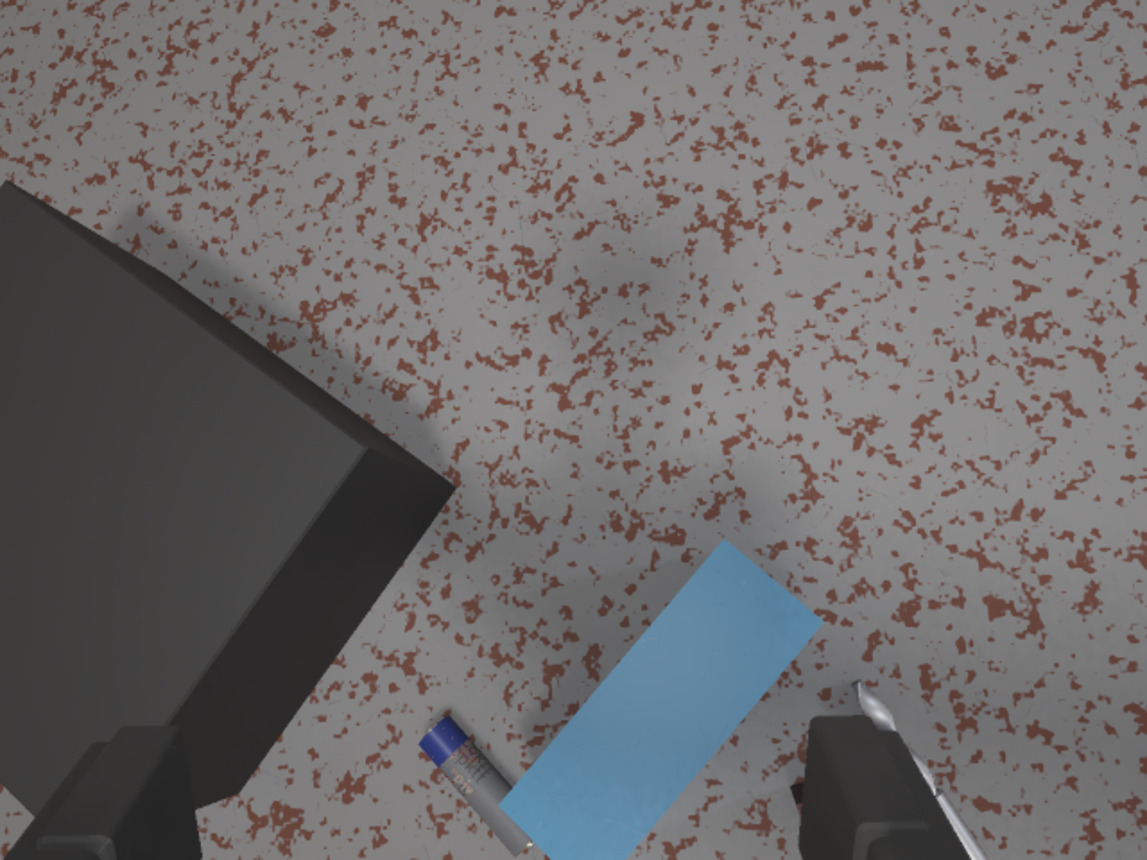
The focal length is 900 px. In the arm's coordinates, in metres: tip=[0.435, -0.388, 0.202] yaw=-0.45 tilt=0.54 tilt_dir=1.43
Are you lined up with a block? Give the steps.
Block: pixel (662, 712)
Going straight down, the gripper lands at: (626, 689)
Gap right in the picture ≈ 0.010 m
Gap up in the picture ≈ -0.006 m
Picture right, in the arm's axes = (cos(yaw), sin(yaw)) = (cos(-0.45), sin(-0.45)) = (0.900, -0.435)
Picture up, in the arm's axes = (-sin(yaw), cos(yaw)) = (0.435, 0.900)
Move = gap right * picture right + gap up * picture up = 0.010 * (0.900, -0.435) + (-0.006) * (0.435, 0.900) = (0.006, -0.010) m
Goal = tip + move = (0.435, -0.388) + (0.006, -0.010) = (0.441, -0.398) m
Length of the move = sqrt(0.006^2 + (-0.010)^2) = 0.012 m
Lined up (within 0.02 m)? 0.012 < 0.02, so yes
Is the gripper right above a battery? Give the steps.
Battery: pixel (474, 780)
Going straight down, the gripper lands at: (626, 689)
Gap right in the picture ≈ -0.057 m
Gap up in the picture ≈ -0.033 m
Picture right, in the arm's axes = (cos(yaw), sin(yaw)) = (cos(-0.45), sin(-0.45)) = (0.900, -0.435)
Picture up, in the arm's axes = (-sin(yaw), cos(yaw)) = (0.435, 0.900)
Move = gap right * picture right + gap up * picture up = -0.057 * (0.900, -0.435) + (-0.033) * (0.435, 0.900) = (-0.066, -0.005) m
Goal = tip + move = (0.435, -0.388) + (-0.066, -0.005) = (0.369, -0.393) m
Length of the move = sqrt((-0.066)^2 + (-0.005)^2) = 0.066 m
Lined up (within 0.02 m)? 0.066 >= 0.02, so no
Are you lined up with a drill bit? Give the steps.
Drill bit: pixel (888, 721)
Going straight down, the gripper lands at: (626, 689)
Gap right in the picture ≈ 0.080 m
Gap up in the picture ≈ -0.014 m
Picture right, in the arm's axes = (cos(yaw), sin(yaw)) = (cos(-0.45), sin(-0.45)) = (0.900, -0.435)
Picture up, in the arm's axes = (-sin(yaw), cos(yaw)) = (0.435, 0.900)
Move = gap right * picture right + gap up * picture up = 0.080 * (0.900, -0.435) + (-0.014) * (0.435, 0.900) = (0.066, -0.047) m
Goal = tip + move = (0.435, -0.388) + (0.066, -0.047) = (0.501, -0.435) m
Length of the move = sqrt(0.066^2 + (-0.047)^2) = 0.081 m
Lined up (within 0.02 m)? 0.081 >= 0.02, so no
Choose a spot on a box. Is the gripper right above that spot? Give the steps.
Box: pixel (171, 515)
Going straight down, the gripper lands at: (626, 689)
Gap right in the picture ≈ -0.128 m
Gap up in the picture ≈ 0.051 m
Picture right, in the arm's axes = (cos(yaw), sin(yaw)) = (cos(-0.45), sin(-0.45)) = (0.900, -0.435)
Picture up, in the arm's axes = (-sin(yaw), cos(yaw)) = (0.435, 0.900)
Move = gap right * picture right + gap up * picture up = -0.128 * (0.900, -0.435) + 0.051 * (0.435, 0.900) = (-0.093, 0.102) m
Goal = tip + move = (0.435, -0.388) + (-0.093, 0.102) = (0.342, -0.286) m
Length of the move = sqrt((-0.093)^2 + 0.102^2) = 0.138 m
Lined up (within 0.02 m)? 0.138 >= 0.02, so no
